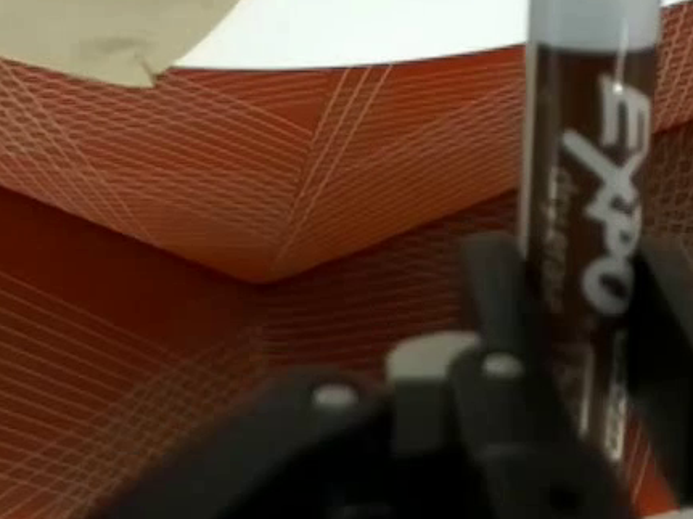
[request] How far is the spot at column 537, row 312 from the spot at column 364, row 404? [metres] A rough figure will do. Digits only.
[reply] 0.03
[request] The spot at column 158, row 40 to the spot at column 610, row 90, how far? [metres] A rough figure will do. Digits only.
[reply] 0.32
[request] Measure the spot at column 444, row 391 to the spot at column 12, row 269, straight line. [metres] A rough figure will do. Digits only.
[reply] 1.07
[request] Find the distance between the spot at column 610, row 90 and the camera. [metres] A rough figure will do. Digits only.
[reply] 0.15
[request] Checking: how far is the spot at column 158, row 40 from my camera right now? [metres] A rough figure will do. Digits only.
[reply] 0.45
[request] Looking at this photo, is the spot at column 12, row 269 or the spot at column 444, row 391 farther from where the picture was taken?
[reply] spot at column 12, row 269
